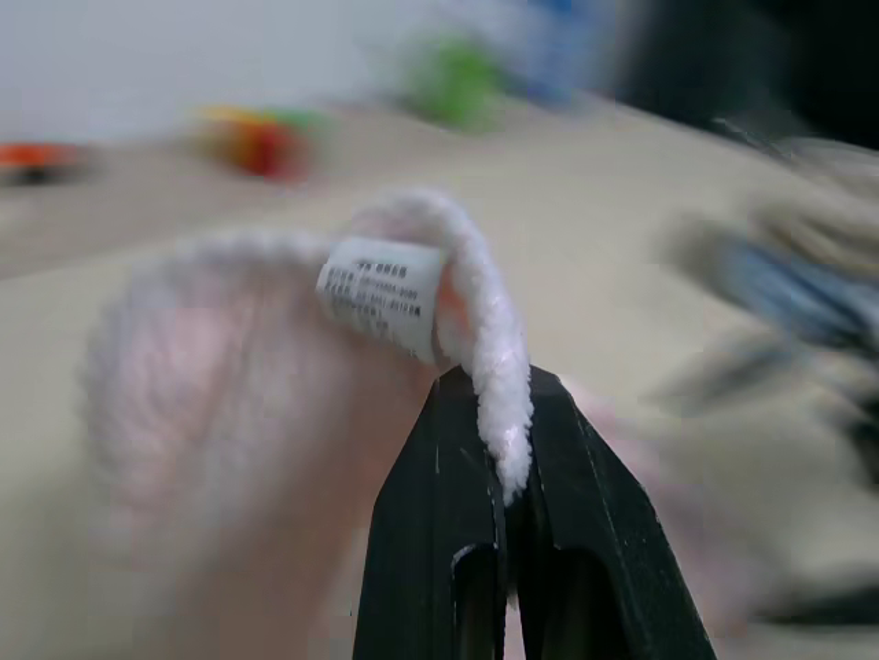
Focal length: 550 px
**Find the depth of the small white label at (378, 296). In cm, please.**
The small white label at (378, 296) sits about 9.6 centimeters away.

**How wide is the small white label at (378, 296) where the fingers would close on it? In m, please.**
My estimate is 0.018 meters.

